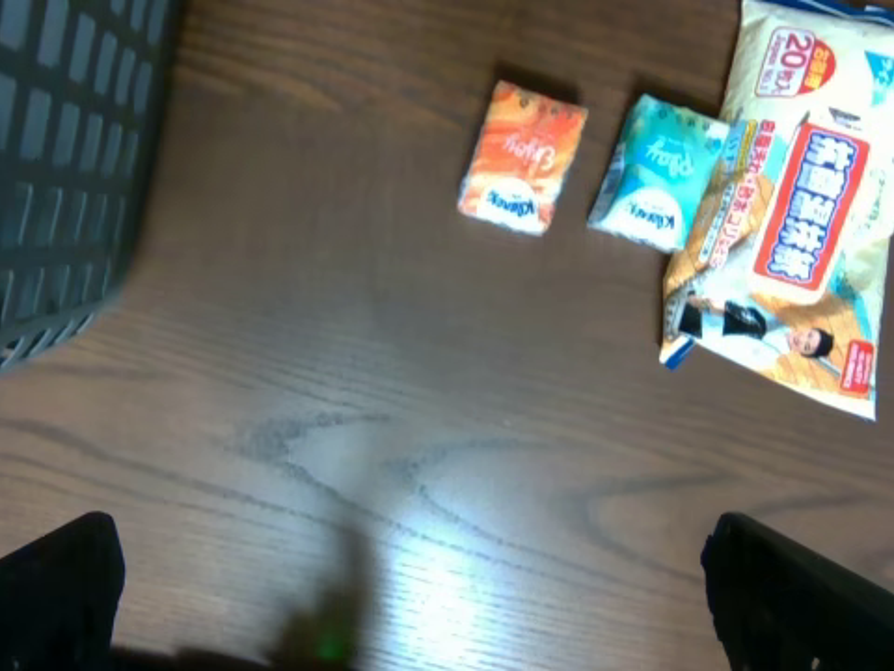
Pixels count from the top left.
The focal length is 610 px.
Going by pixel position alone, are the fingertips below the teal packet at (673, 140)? yes
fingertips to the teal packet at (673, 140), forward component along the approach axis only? 0.27 m
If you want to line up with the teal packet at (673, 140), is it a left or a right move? right
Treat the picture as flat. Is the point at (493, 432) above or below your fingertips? above
